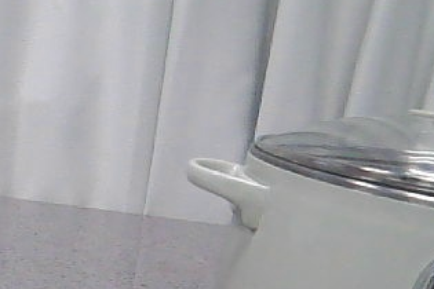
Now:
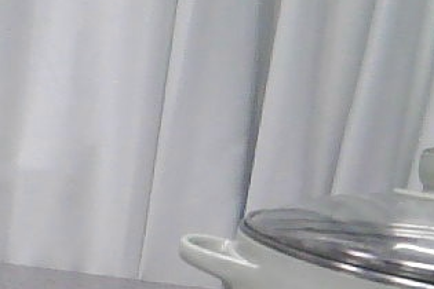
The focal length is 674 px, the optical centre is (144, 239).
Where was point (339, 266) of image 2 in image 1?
[353, 183]
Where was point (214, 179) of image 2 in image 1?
[221, 112]
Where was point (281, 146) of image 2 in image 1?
[291, 77]
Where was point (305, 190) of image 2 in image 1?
[314, 124]
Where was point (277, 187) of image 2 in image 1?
[286, 121]
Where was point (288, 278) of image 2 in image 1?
[301, 197]
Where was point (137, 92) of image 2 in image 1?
[142, 20]
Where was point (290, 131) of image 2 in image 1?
[300, 62]
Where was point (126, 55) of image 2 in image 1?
out of view
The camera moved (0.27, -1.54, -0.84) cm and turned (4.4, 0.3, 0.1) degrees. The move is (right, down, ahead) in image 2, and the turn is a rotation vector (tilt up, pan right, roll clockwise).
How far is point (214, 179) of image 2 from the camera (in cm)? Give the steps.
In image 1: (221, 112)
Lens distortion: small
With the camera's turn undone = (221, 112) rotated by (-4.4, -0.3, -0.1) degrees = (216, 165)
Disparity in y = 165 − 179 = -14 px
Pixels from centre = 165 − 239 = -74 px
Depth = (focal length × move down − pixels from centre × move ahead) ÷ disparity = (674 × (-1.54) − (-74) × (-0.84)) ÷ (-14) = (-1037.96 − 62.16) ÷ (-14) = -1100.12 ÷ (-14) = 78.6 cm
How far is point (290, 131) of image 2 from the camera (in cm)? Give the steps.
In image 1: (300, 62)
Lens distortion: small
With the camera's turn undone = (300, 62) rotated by (-4.4, -0.3, -0.1) degrees = (293, 116)
Disparity in y = 116 − 131 = -15 px
Pixels from centre = 116 − 239 = -123 px
Depth = (focal length × move down − pixels from centre × move ahead) ÷ disparity = (674 × (-1.54) − (-123) × (-0.84)) ÷ (-15) = (-1037.96 − 103.32) ÷ (-15) = -1141.28 ÷ (-15) = 76.1 cm
